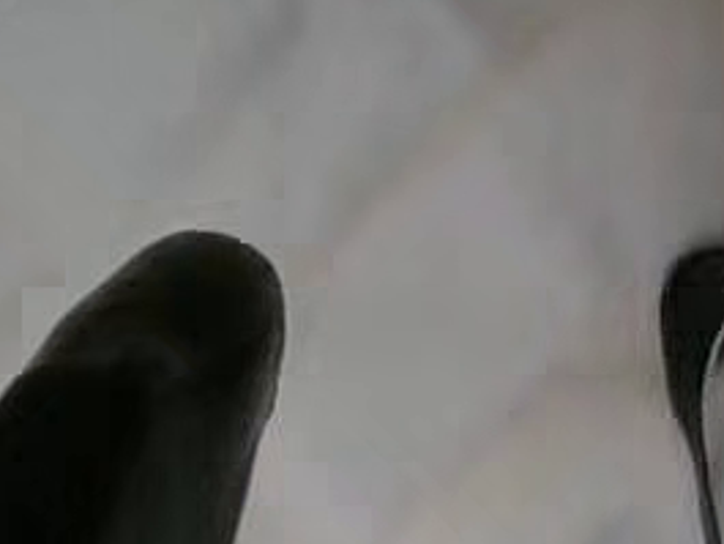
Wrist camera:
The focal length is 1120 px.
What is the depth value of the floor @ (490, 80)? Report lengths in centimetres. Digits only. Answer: 61.7
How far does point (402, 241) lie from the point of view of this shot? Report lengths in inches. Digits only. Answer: 25.3
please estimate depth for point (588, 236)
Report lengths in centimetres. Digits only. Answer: 61.5
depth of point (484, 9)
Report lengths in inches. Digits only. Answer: 24.1
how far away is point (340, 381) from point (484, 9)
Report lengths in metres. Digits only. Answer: 0.229
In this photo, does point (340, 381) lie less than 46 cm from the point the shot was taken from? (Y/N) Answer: N
